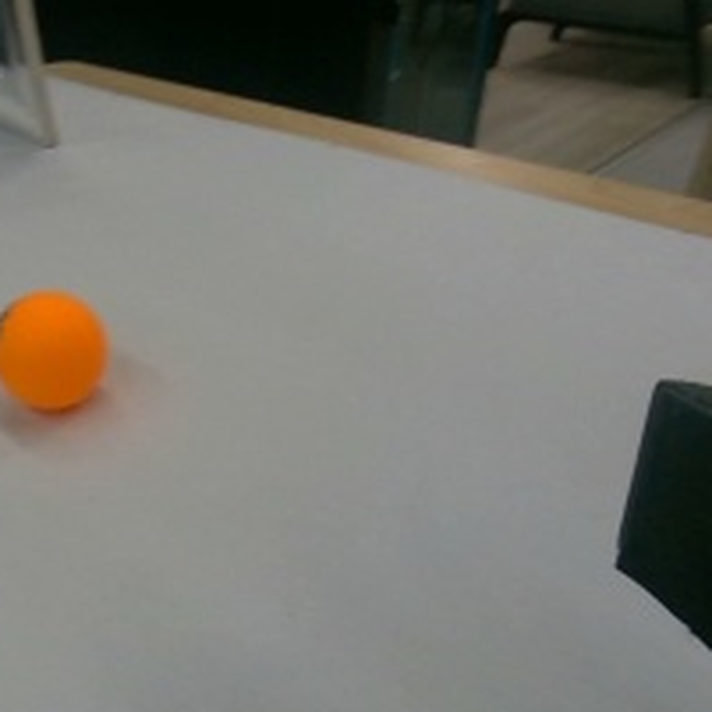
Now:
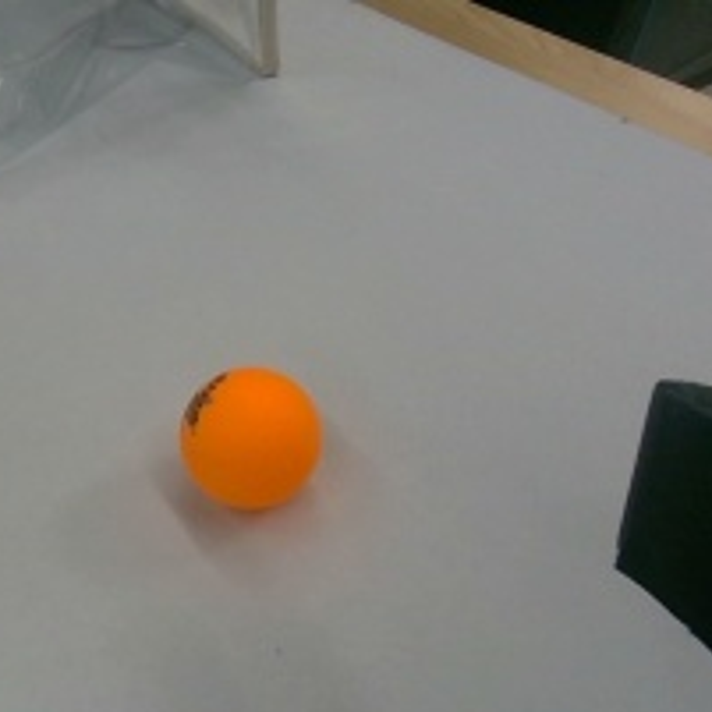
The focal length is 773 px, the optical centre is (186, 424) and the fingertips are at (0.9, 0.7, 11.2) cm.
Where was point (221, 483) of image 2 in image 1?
[27, 385]
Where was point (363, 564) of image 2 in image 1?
[157, 435]
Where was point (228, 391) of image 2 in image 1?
[26, 307]
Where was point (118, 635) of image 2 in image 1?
out of view
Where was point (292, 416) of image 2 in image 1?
[79, 319]
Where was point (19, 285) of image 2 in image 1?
out of view
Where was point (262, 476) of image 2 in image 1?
[61, 376]
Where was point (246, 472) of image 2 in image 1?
[47, 373]
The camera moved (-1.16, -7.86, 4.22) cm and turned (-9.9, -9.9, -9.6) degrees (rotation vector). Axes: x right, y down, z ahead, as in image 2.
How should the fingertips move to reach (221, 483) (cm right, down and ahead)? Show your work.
Same point in image 1: (27, 385)
Lens distortion: small
Corrected for the turn = (27, 385) rotated by (9.9, 9.9, 9.6) degrees = (180, 236)
Shift in y = 236 - 483 = -247 px
Pixels from centre = 236 - 424 = -188 px
Depth = (focal length * move down - pixels from centre * move ahead) / shift = (773 * (-7.86) - (-188) * 4.22) / (-247) = (-6075.78 - (-793.36)) / (-247) = -5282.42 / (-247) = 21.4 cm
Right of the camera = (x - centre x) * depth / focal length = (221 - 186) * 21.4 / 773 = 1.0 cm
Down from the camera = (y - centre y) * depth / focal length = (483 - 424) * 21.4 / 773 = 1.6 cm
From the fingertips = (right, down, depth) - fingertips = (1.0, 1.6, 21.4) - (0.9, 0.7, 11.2) = (0.1, 0.9, 10.2) cm
Between the fingers? no
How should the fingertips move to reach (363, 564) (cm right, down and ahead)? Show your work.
Same point in image 1: (157, 435)
Lens distortion: small
Corrected for the turn = (157, 435) rotated by (9.9, 9.9, 9.6) degrees = (301, 306)
Shift in y = 306 - 564 = -258 px
Pixels from centre = 306 - 424 = -118 px
Depth = (focal length * move down - pixels from centre * move ahead) / shift = (773 * (-7.86) - (-118) * 4.22) / (-258) = (-6075.78 - (-497.96)) / (-258) = -5577.82 / (-258) = 21.6 cm
Right of the camera = (x - centre x) * depth / focal length = (363 - 186) * 21.6 / 773 = 4.9 cm
Down from the camera = (y - centre y) * depth / focal length = (564 - 424) * 21.6 / 773 = 3.9 cm
From the fingertips = (right, down, depth) - fingertips = (4.9, 3.9, 21.6) - (0.9, 0.7, 11.2) = (4.0, 3.2, 10.4) cm
Between the fingers? no
